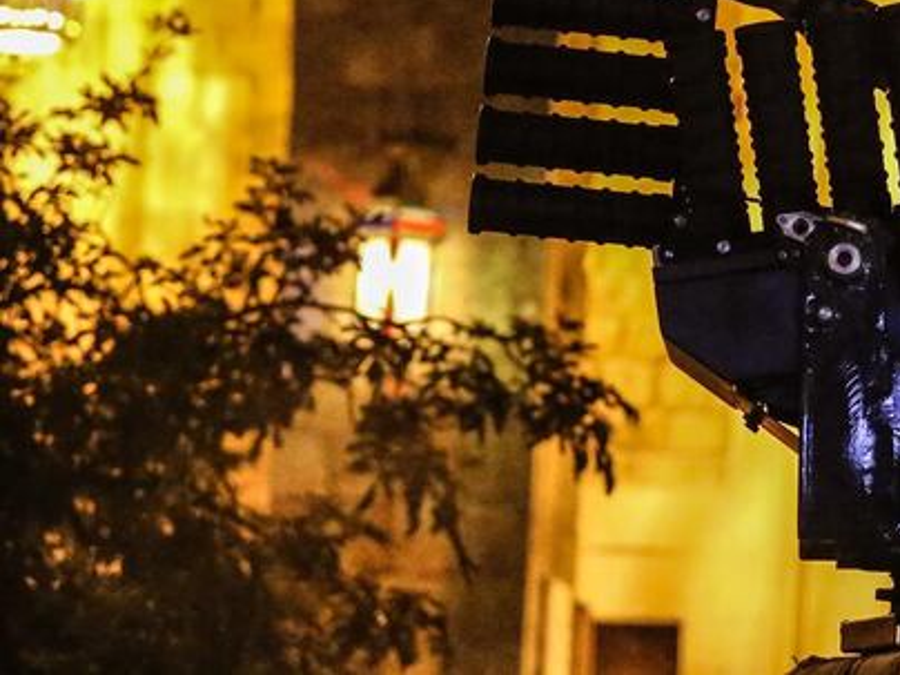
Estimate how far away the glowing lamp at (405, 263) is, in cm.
1688.5
